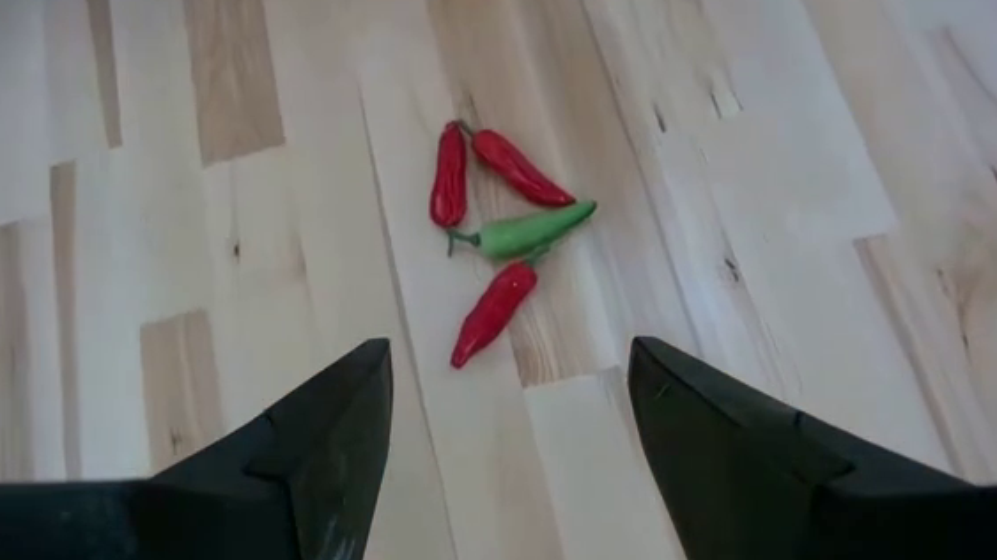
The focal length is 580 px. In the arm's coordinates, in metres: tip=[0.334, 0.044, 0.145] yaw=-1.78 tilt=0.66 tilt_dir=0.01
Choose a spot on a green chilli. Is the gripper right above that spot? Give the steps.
Green chilli: pixel (509, 238)
Spot straight below the gripper: (542, 403)
Gap right in the image ≈ -0.012 m
Gap up in the image ≈ 0.071 m
Image right, in the arm's axes = (cos(yaw), sin(yaw)) = (cos(-1.78), sin(-1.78)) = (-0.208, -0.978)
Image up, in the arm's axes = (-sin(yaw), cos(yaw)) = (0.978, -0.208)
Move = gap right · image right + gap up · image up = -0.012 · (-0.208, -0.978) + 0.071 · (0.978, -0.208) = (0.072, -0.003) m
Goal = tip + move = (0.334, 0.044) + (0.072, -0.003) = (0.406, 0.041) m
Length of the move = √(0.072² + (-0.003)²) = 0.072 m
Lined up (within 0.02 m)? 0.072 ≥ 0.02, so no
